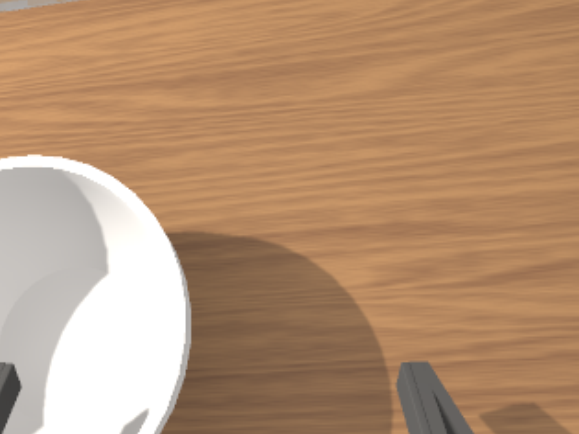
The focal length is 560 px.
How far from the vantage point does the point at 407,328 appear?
0.515 ft

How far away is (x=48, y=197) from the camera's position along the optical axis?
153 millimetres

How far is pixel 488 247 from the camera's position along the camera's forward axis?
162 mm

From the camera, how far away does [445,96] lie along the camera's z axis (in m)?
0.18

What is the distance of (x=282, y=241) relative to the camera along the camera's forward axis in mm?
168

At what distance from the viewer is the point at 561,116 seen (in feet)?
0.57

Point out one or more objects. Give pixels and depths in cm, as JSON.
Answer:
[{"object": "bowl", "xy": [32, 306], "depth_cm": 16.5}]

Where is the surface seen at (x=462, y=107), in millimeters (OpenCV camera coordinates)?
(52, -33, 176)

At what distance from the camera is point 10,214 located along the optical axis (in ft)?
0.51

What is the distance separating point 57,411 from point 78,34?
0.13 metres

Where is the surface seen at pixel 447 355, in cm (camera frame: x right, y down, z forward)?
(4.3, 3.8, 15.4)

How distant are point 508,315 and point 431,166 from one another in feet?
0.16

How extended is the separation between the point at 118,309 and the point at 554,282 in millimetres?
123

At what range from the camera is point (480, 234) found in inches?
6.44

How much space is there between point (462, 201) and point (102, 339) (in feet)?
0.37
